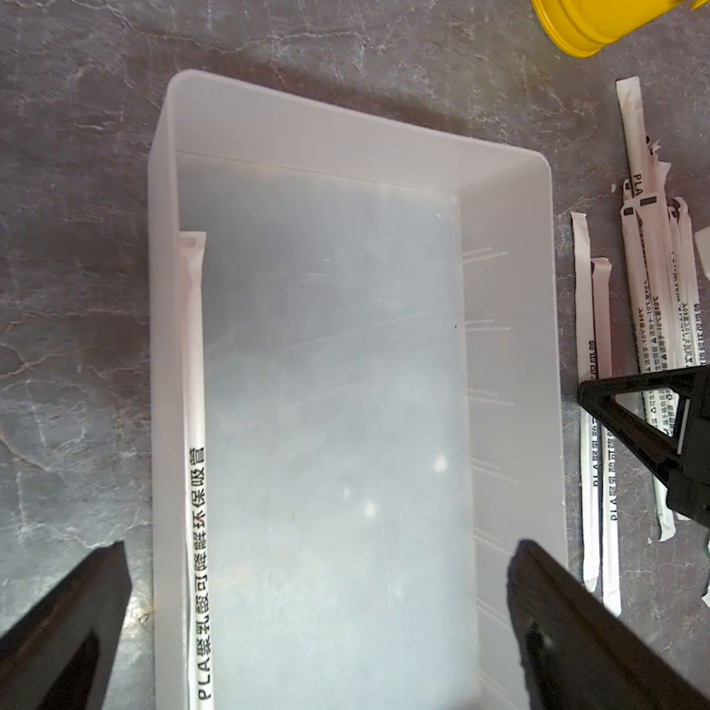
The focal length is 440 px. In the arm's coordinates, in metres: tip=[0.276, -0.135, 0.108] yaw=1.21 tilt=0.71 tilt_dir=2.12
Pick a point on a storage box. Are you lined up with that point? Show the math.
Storage box: at (512, 335)
Spot straight below the gripper: (209, 465)
Gap right in the picture: about 0.144 m
Gap up in the picture: about 0.049 m
Picture right, in the arm's axes = (cos(yaw), sin(yaw)) = (cos(1.21), sin(1.21)) = (0.353, 0.936)
Picture up, in the arm's axes = (-sin(yaw), cos(yaw)) = (-0.936, 0.353)
Move = gap right * picture right + gap up * picture up = 0.144 * (0.353, 0.936) + 0.049 * (-0.936, 0.353) = (0.005, 0.152) m
Goal = tip + move = (0.276, -0.135) + (0.005, 0.152) = (0.281, 0.017) m
Distance to move = sqrt(0.005^2 + 0.152^2) = 0.152 m
Lined up (within 0.02 m)? 0.152 >= 0.02, so no
